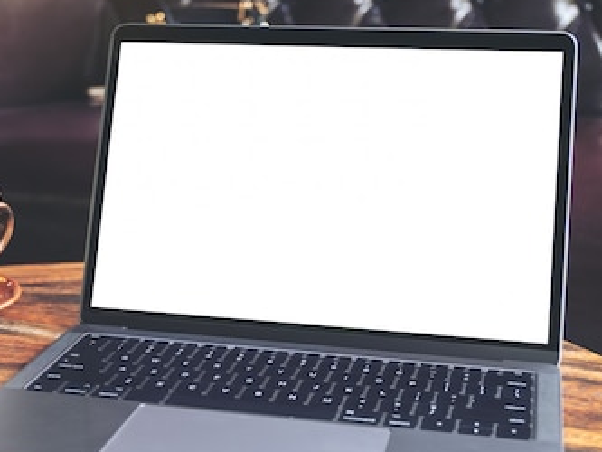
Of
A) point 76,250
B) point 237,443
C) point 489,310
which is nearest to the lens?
point 237,443

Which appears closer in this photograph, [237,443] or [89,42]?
[237,443]

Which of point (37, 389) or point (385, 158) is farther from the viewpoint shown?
point (385, 158)

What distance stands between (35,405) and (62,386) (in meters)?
0.04

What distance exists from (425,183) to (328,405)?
0.69 ft

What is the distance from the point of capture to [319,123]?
872mm

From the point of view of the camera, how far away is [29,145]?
1611mm

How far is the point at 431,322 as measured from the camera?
2.68ft

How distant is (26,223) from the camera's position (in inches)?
62.0

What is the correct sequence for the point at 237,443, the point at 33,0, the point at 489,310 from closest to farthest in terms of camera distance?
the point at 237,443 → the point at 489,310 → the point at 33,0

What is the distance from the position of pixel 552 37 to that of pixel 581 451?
12.5 inches

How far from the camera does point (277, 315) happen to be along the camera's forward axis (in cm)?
84

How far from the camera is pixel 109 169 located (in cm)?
90

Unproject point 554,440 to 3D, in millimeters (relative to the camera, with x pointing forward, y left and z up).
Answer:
(676, -143, -122)

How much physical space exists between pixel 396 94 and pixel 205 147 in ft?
0.49

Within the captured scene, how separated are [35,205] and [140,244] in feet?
2.40

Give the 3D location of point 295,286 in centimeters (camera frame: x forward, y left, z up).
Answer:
(84, 0, -4)

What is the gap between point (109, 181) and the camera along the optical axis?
89 centimetres

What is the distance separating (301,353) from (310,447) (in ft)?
0.55

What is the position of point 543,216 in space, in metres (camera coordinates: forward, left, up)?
(0.83, -0.17, 0.01)

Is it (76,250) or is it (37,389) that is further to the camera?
(76,250)

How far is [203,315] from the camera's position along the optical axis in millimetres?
847

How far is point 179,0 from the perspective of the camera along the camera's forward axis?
2033 millimetres
